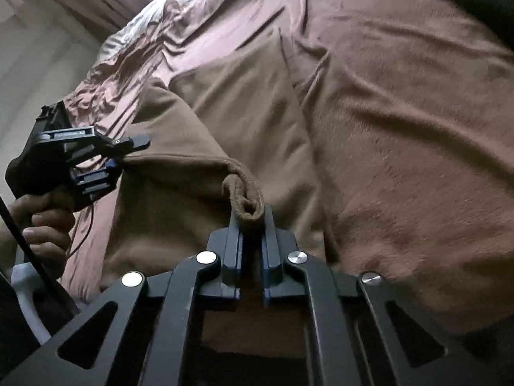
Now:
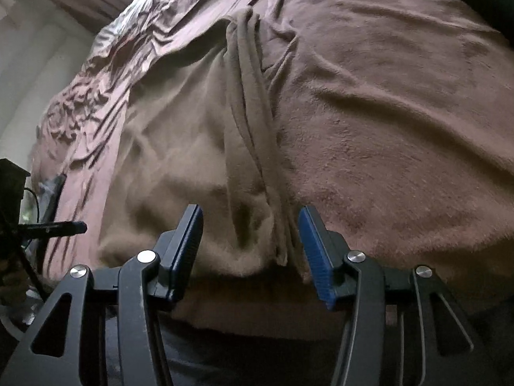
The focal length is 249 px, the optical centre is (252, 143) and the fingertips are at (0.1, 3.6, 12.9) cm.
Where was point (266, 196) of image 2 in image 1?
[310, 213]
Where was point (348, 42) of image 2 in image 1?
[381, 61]
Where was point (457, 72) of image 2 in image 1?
[485, 95]
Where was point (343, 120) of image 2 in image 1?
[382, 139]
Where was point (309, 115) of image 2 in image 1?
[347, 133]
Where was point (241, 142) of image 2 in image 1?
[277, 157]
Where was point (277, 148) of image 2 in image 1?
[315, 166]
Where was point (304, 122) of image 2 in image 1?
[342, 139]
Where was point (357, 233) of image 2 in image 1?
[403, 249]
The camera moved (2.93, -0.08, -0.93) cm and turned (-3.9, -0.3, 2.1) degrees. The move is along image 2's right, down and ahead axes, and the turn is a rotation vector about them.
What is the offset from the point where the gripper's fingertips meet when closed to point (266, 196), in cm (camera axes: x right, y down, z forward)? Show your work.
In image 1: (310, 213)
Lens distortion: small
Without the rotation = (310, 213) rotated by (3.9, 0.3, -2.1) degrees = (313, 193)
Parallax in x = 313 - 266 = 47 px
Pixels from centre = 313 - 252 = 61 px
Depth = (focal length × move right - pixels from centre × move ahead) / parallax = (249 × 2.93 - 61 × (-0.93)) / 47 = (729.57 - (-56.73)) / 47 = 786.3 / 47 = 16.7 cm
Right of the camera = (x - centre x) × depth / focal length = (266 - 252) × 16.7 / 249 = 0.9 cm
Down from the camera = (y - centre y) × depth / focal length = (196 - 143) × 16.7 / 249 = 3.6 cm
Offset = (right, down, depth) - fingertips = (0.9, 3.6, 16.7) - (0.1, 3.6, 12.9) = (0.8, 0.0, 3.8) cm
Between the fingers? no
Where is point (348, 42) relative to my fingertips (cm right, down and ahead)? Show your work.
In image 1: (381, 61)
Lens distortion: too large to triangulate
Depth ≈ 20.4 cm
Right of the camera ≈ 8.9 cm
Down from the camera ≈ -9.4 cm
Offset = (right, down, depth) - fingertips = (8.9, -9.4, 20.4) - (0.1, 3.6, 12.9) = (8.8, -13.0, 7.5) cm
Between the fingers? no
